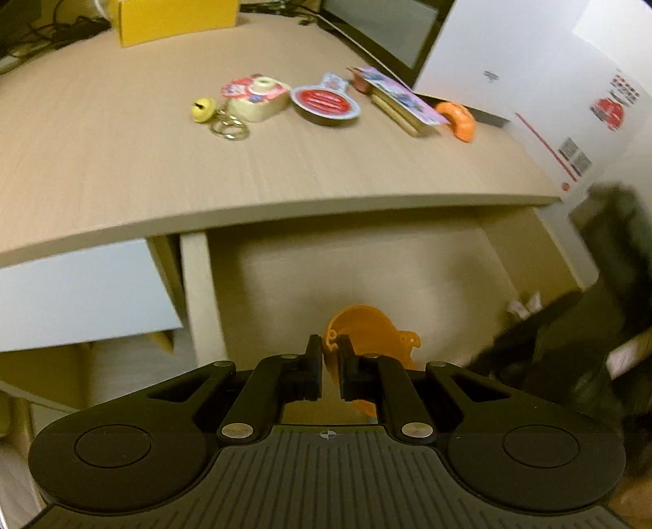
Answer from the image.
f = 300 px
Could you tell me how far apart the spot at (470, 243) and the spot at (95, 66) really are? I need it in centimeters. 56.2 cm.
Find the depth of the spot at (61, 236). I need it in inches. 5.3 in.
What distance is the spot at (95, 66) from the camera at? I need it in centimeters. 24.2 cm.
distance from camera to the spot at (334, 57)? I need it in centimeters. 34.8 cm.
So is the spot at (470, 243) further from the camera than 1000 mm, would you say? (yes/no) No.
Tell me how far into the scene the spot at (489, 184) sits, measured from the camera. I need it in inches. 10.4 in.
